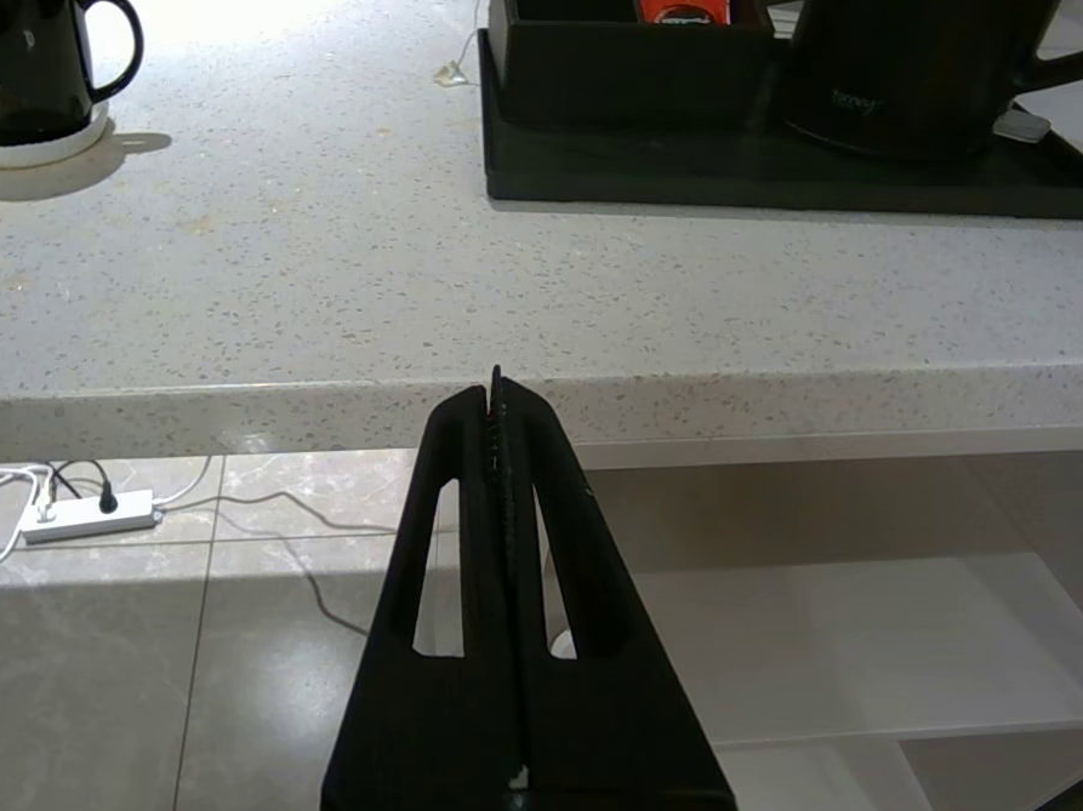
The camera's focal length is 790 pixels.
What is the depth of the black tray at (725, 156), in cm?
43.6
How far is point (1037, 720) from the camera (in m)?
0.614
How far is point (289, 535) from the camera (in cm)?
136.6
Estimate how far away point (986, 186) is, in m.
0.416
